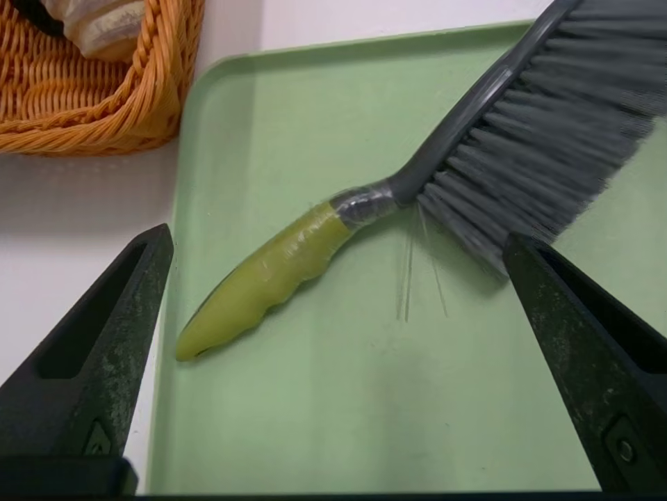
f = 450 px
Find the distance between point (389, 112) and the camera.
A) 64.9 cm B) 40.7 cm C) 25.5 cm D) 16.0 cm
C
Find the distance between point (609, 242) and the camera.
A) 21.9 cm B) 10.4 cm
A
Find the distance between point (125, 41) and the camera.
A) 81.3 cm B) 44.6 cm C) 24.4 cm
C
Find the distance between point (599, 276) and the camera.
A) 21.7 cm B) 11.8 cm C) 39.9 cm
A
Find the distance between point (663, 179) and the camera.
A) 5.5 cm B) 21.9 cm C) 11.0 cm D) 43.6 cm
B
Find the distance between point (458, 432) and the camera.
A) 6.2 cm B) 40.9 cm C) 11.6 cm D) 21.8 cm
D
